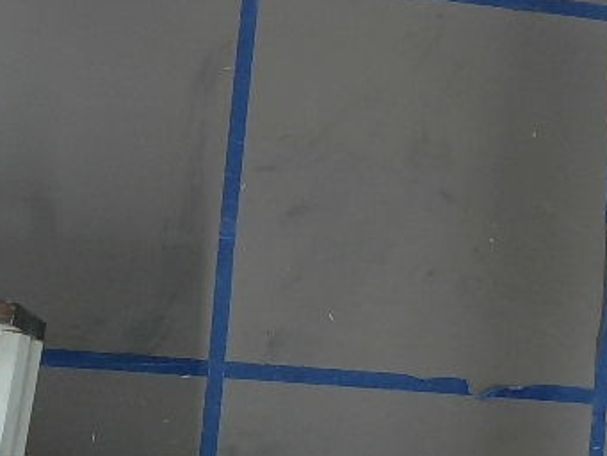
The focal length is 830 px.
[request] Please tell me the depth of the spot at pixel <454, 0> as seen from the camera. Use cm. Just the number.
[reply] 50.7
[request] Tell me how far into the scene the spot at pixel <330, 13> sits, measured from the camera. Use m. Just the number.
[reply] 0.495
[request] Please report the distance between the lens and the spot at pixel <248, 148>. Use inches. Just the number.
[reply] 19.1
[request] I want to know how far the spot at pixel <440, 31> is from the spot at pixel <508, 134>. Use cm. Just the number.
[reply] 7.5
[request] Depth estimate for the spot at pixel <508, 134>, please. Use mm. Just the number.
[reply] 509
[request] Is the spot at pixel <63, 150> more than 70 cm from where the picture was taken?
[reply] no
